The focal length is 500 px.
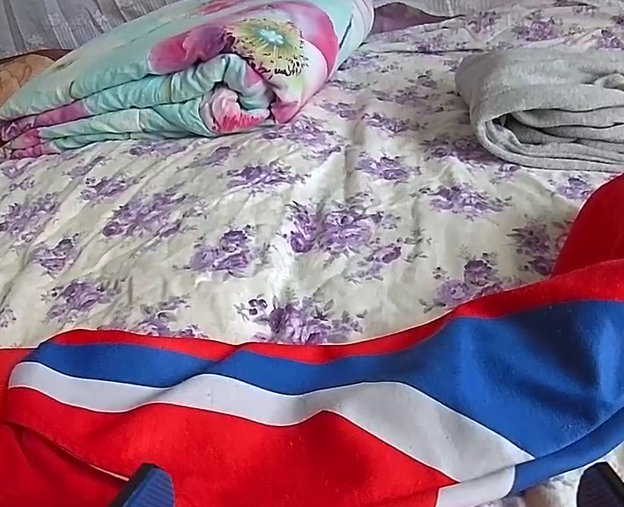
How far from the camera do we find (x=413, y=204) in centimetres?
35.0

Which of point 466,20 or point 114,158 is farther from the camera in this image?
point 466,20

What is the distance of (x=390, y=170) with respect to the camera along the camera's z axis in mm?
398

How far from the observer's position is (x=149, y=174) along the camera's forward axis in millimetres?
437

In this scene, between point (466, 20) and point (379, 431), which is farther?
point (466, 20)

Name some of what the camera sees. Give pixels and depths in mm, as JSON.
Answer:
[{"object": "folded flowered quilt", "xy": [201, 62], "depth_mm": 487}, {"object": "folded grey garment", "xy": [571, 119], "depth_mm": 381}]

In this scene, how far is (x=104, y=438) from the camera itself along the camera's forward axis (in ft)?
0.55

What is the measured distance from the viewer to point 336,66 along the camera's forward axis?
1.974ft

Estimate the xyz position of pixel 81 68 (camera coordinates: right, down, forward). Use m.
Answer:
(-0.291, -0.239, 0.543)

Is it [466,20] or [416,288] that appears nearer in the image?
[416,288]

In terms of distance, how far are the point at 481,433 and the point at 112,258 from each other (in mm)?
273

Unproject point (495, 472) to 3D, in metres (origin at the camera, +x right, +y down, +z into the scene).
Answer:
(0.064, 0.077, 0.153)

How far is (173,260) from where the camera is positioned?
12.33 inches

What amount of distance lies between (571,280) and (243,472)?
15.9cm

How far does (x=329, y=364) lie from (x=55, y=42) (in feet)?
3.28

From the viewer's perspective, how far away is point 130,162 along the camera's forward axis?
1.554 ft

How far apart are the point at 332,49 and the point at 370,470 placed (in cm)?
52.4

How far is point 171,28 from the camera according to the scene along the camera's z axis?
55.6 cm
